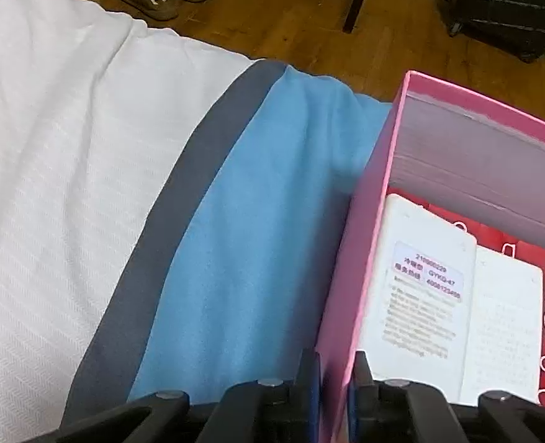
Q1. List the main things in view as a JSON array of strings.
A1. ["pink box", "white objects with printed text", "red patterned item", "white, dark grey and blue fabric", "black gripper", "wooden floor"]

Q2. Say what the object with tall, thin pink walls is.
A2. It is an open pink box with a few items inside.

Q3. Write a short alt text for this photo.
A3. Gripper at the edge of an open box beside striped fabric

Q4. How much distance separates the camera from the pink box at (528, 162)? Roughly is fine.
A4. 227 millimeters.

